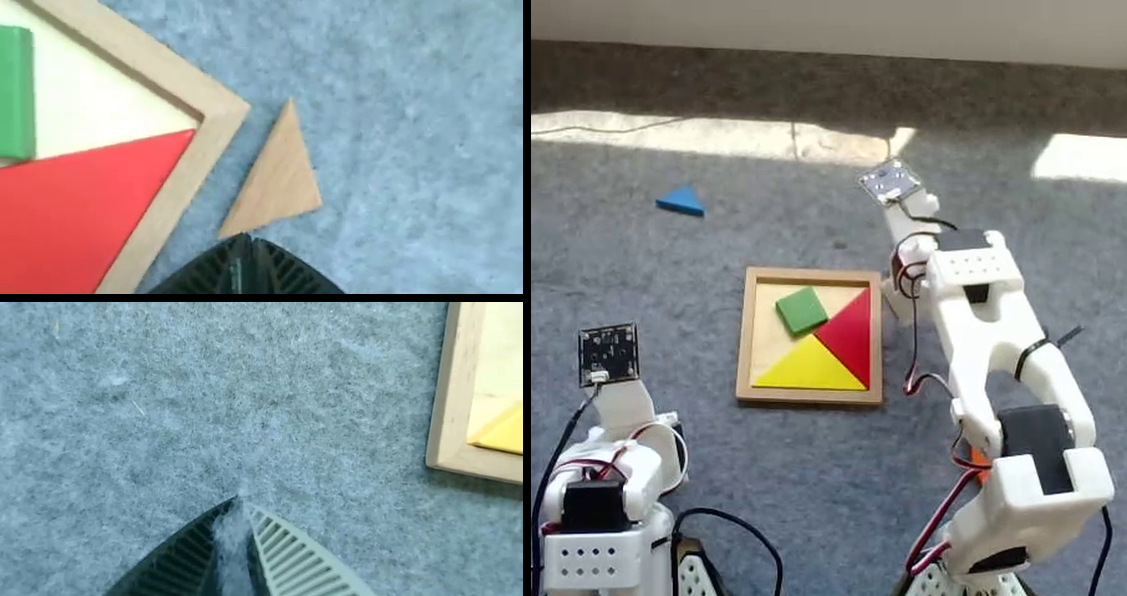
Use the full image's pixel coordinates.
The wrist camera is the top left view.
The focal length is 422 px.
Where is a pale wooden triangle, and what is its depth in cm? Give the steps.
Position in the image: (278, 177)
Endpoints: (252, 167), (320, 202)
Size in the image = sqrt((320 - 252)^2 + (202 - 167)^2) = 76 px
Real size ≈ 2.5 cm
Distance from the camera = focal length * real size / size in the image = 422 * 2.5 / 76 = 13.9 cm
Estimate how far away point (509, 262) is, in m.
0.148
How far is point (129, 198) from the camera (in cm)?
12.3
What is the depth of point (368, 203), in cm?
14.0
